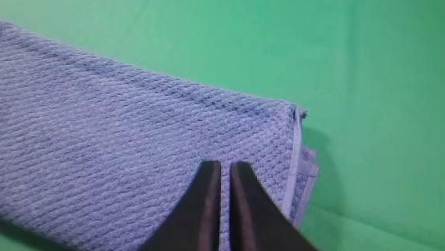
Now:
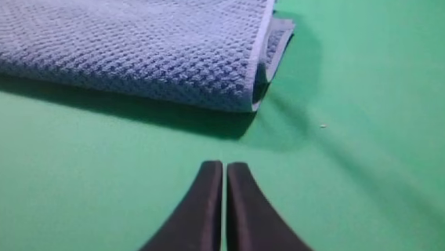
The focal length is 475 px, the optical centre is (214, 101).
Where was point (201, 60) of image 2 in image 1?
out of view
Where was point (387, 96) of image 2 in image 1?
out of view
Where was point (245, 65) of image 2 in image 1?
out of view
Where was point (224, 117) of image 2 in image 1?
out of view
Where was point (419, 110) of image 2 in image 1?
out of view
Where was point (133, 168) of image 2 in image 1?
out of view
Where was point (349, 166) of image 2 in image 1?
out of view
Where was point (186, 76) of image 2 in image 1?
out of view
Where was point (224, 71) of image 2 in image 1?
out of view
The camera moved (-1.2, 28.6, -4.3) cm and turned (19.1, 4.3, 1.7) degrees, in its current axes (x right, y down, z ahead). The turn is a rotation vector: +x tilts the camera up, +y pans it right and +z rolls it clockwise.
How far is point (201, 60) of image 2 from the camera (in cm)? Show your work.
Same point in image 1: out of view, so can't triangulate
Depth by eye ≈ 34.3 cm
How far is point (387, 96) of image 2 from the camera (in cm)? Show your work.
Same point in image 1: out of view, so can't triangulate
Depth by eye ≈ 38.6 cm
